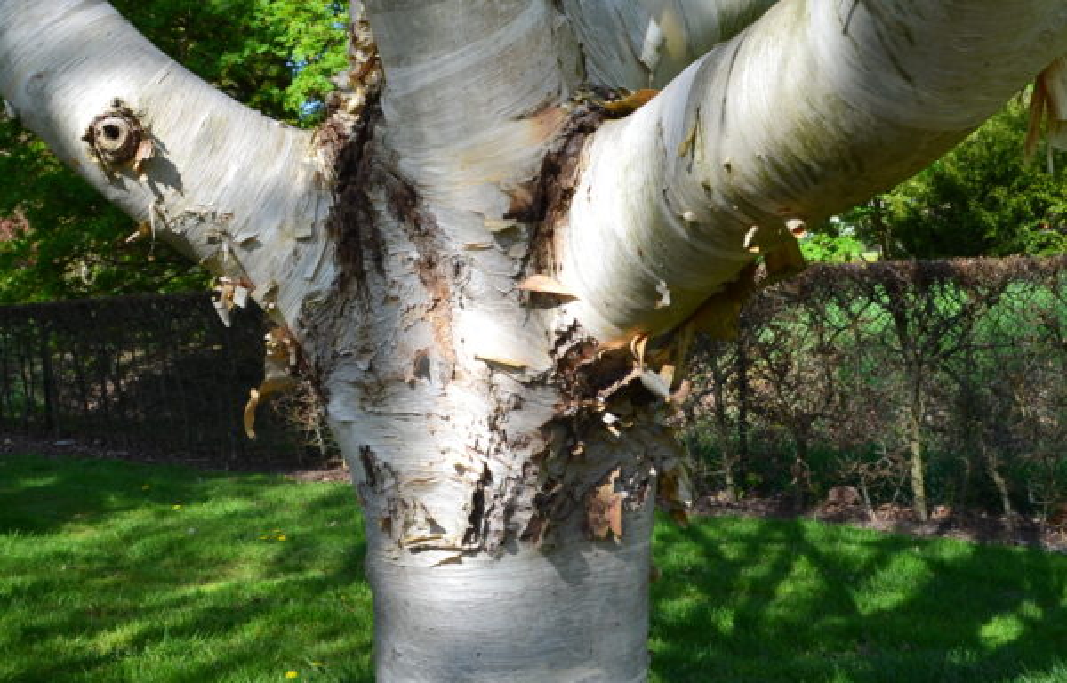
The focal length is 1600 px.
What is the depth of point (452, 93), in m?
2.158
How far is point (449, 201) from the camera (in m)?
2.182
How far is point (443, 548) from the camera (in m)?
2.191
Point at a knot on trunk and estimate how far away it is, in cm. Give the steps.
Position in the image: (118, 137)
Endpoints: (96, 116), (141, 162)
Span in the image = √((141 - 96)² + (162 - 116)²) = 64 px
True span ≈ 9.0 cm
Depth = focal length · true span / span in the image = 1600 · 9.0 / 64 = 225.0 cm
